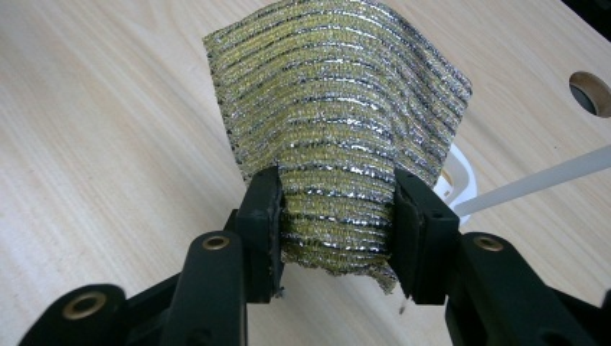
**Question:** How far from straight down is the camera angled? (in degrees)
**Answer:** 25°.

